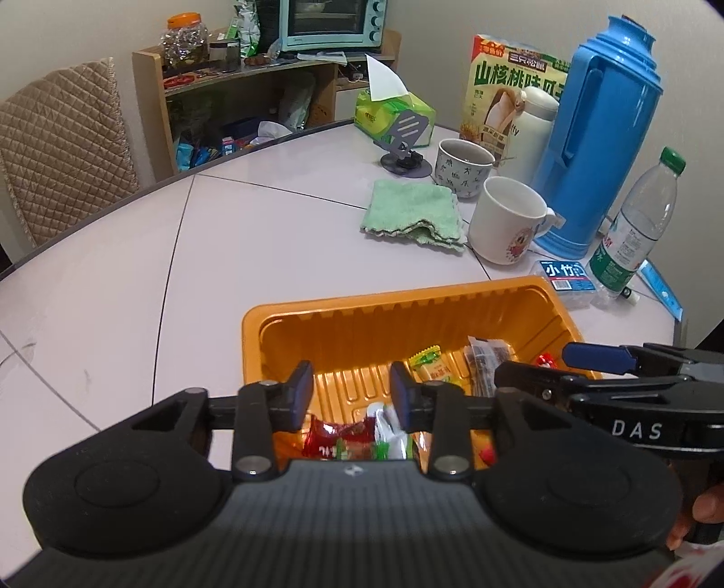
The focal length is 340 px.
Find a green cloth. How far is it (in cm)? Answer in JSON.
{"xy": [418, 211], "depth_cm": 40.1}
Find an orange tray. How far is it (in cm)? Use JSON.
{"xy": [353, 338], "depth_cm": 25.7}
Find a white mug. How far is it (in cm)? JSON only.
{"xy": [511, 213], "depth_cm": 32.5}
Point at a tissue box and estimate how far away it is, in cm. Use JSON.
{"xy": [373, 117], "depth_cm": 56.3}
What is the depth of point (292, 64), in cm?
85.4
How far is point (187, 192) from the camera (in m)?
0.437
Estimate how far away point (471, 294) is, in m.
0.264
